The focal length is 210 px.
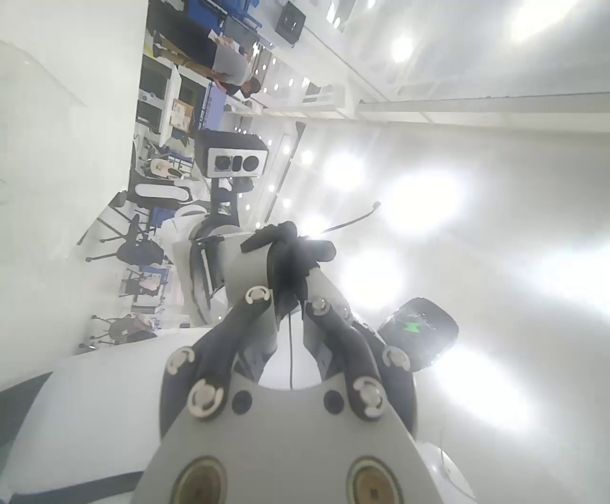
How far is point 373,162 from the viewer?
4.74 m

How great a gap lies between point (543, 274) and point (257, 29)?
6.16 meters

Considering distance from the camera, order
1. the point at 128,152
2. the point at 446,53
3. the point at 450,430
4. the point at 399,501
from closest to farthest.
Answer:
the point at 399,501
the point at 128,152
the point at 450,430
the point at 446,53

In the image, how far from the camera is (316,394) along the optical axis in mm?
61

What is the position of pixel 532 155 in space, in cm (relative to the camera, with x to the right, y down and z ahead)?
(347.1, -137.2, 308.6)

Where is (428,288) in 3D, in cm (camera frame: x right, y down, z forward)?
(241.9, 67.8, 380.3)

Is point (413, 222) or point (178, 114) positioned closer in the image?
point (178, 114)

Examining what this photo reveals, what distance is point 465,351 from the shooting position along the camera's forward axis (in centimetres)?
333.9

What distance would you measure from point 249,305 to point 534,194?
4.61 m

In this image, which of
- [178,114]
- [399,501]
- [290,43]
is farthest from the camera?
[290,43]

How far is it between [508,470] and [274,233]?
4.88 meters

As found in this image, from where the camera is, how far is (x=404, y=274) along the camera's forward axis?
409.4 cm

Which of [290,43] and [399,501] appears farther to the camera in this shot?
[290,43]

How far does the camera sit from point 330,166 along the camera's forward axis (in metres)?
5.44

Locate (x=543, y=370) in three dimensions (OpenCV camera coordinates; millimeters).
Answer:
(3246, 1562, 2759)

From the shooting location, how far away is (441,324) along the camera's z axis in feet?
2.00

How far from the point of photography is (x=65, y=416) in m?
0.25

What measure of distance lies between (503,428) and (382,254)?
2957 mm

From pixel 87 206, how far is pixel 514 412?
474.6 cm

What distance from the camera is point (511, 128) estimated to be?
10.712ft

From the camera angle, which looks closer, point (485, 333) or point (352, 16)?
point (485, 333)

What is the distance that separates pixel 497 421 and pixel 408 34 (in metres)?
6.69

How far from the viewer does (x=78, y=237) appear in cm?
35.2
